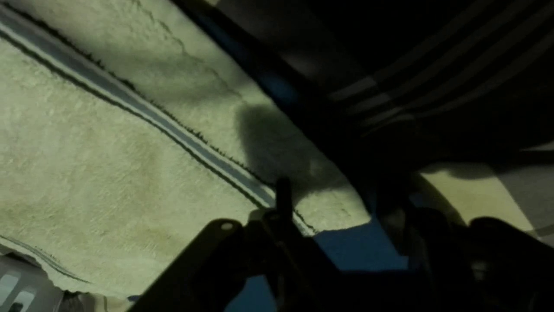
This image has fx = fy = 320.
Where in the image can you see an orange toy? This photo doesn't show any orange toy.
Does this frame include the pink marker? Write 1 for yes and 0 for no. 0
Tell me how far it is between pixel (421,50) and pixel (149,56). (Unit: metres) 0.100 m
